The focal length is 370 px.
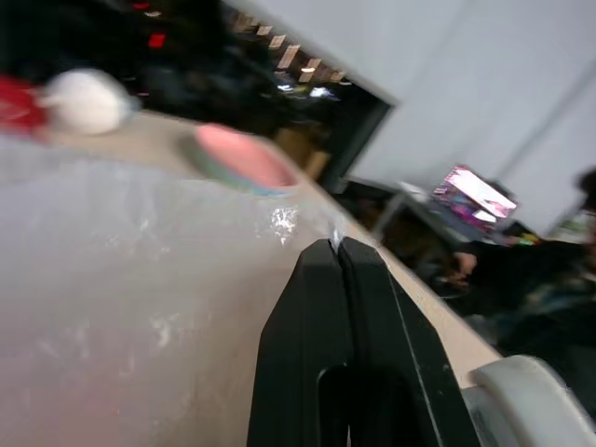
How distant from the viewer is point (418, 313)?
66 mm

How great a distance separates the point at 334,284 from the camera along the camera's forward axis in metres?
0.071

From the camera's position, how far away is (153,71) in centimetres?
87.6

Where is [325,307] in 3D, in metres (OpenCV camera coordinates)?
(0.005, 0.015, 0.065)

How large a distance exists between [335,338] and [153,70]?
96.8cm

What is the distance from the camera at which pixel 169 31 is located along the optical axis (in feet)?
2.771

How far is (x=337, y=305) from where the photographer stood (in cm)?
6.6

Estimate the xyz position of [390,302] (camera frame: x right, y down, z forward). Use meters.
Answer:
(0.017, 0.014, 0.067)

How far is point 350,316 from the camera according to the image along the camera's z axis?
0.065m

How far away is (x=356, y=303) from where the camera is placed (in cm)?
6.6

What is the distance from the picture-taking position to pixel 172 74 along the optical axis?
90.5cm

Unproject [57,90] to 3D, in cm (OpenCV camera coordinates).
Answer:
(-29.2, -16.4, 44.5)

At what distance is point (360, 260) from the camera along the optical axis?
3.07 inches
